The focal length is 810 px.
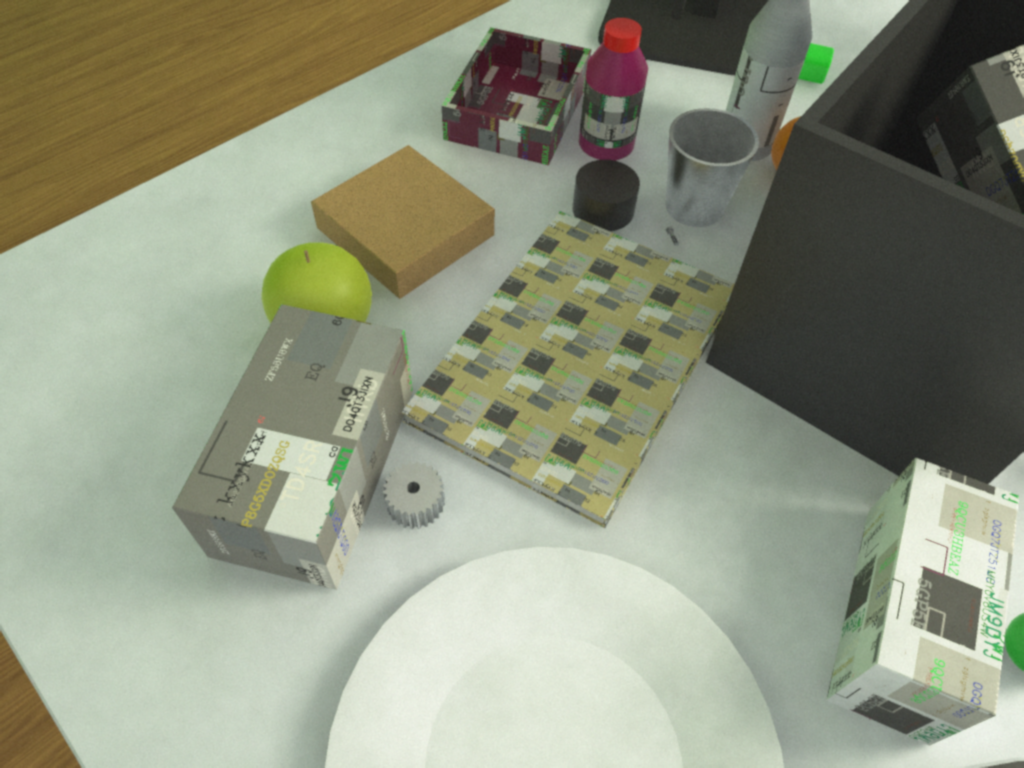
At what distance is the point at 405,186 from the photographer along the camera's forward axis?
26.76 inches

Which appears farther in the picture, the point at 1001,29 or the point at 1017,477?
the point at 1001,29

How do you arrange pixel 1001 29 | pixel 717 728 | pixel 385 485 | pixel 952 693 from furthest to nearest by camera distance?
pixel 1001 29, pixel 385 485, pixel 717 728, pixel 952 693

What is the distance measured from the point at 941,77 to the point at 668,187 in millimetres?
233

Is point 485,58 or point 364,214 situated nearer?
point 364,214

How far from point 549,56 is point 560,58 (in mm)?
11

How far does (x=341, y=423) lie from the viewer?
49.7 centimetres

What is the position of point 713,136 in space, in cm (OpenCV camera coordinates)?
(17.2, -21.1, 69.1)

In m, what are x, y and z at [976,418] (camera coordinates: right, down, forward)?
(0.282, 0.021, 0.493)

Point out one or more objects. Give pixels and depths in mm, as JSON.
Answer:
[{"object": "bottle", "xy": [613, 93], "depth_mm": 692}, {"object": "cup", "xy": [701, 181], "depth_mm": 654}]

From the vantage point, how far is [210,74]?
1801 mm

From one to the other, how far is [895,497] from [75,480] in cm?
53.6

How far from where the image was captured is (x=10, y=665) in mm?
1070

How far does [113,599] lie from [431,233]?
345mm

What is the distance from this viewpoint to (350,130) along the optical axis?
76.8 cm

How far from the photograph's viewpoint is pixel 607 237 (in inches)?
26.66

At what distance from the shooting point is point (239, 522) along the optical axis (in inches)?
18.05

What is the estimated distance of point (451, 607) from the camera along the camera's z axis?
49.5cm
